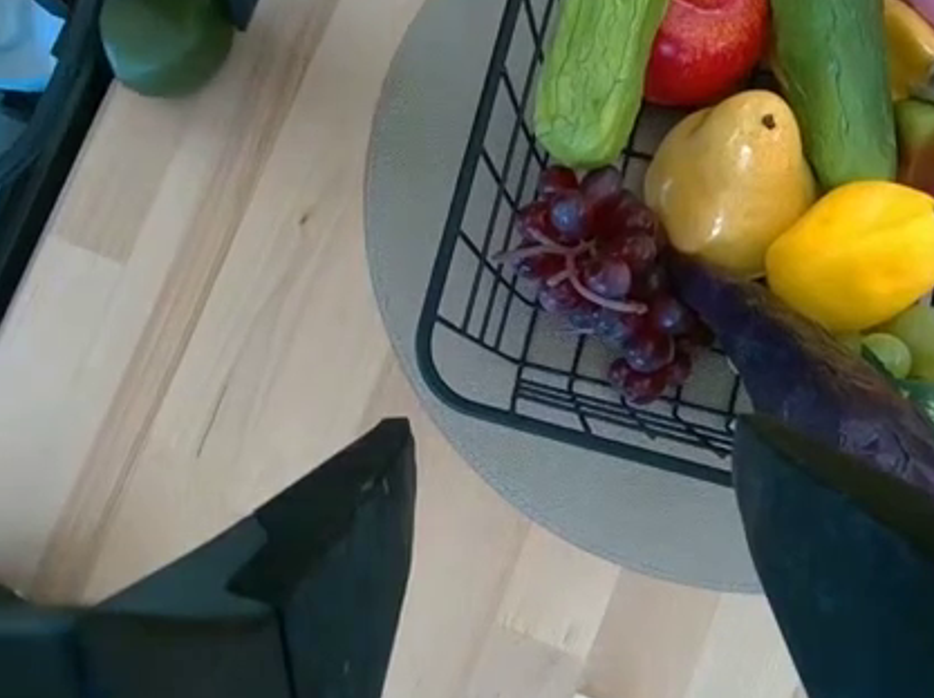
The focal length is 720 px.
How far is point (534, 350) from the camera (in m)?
0.351
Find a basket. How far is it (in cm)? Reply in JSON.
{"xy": [509, 370], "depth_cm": 35.0}
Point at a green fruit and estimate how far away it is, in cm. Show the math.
Location: (590, 101)
Endpoints: (556, 37), (648, 57)
Apparent size = sqrt((648 - 556)^2 + (57 - 37)^2) = 94 px
True size: about 3.5 cm
Depth = focal length * true size / apparent size = 720 * 3.5 / 94 = 26.8 cm
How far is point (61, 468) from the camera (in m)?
0.353
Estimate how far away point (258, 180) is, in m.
0.368
